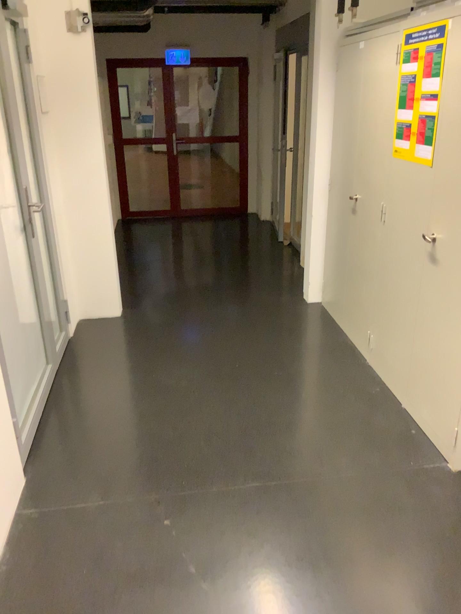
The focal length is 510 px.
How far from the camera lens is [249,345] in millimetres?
3463

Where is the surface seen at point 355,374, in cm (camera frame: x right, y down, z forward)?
(75, 44, 307)

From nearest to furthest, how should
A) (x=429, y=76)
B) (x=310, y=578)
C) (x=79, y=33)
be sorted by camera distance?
1. (x=310, y=578)
2. (x=429, y=76)
3. (x=79, y=33)

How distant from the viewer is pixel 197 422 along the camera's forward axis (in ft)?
8.77

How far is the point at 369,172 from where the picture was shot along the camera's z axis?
2.99 meters

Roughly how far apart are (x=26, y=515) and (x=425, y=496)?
5.40 feet

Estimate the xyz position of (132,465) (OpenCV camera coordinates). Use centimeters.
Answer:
(-45, 76, 235)

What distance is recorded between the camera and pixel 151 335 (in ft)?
11.9

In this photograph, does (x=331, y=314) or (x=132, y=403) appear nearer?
(x=132, y=403)

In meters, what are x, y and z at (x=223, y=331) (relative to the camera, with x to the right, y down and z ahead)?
(-0.04, 0.22, 3.68)

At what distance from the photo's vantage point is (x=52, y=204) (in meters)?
3.34

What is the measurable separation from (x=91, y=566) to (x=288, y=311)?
247 centimetres

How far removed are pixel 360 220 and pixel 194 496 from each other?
6.38 ft

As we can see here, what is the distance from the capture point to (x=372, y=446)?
2.46 meters

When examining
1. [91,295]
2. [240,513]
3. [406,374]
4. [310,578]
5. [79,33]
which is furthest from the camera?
[91,295]

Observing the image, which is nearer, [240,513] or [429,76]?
[240,513]

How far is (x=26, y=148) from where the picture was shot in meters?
2.77

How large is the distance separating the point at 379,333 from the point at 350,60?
1.70 m

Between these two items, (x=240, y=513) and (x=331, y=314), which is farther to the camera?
(x=331, y=314)

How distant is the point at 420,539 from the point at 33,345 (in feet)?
6.74

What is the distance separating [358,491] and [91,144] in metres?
2.76

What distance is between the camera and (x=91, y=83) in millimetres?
3367

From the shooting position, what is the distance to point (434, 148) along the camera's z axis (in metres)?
2.22
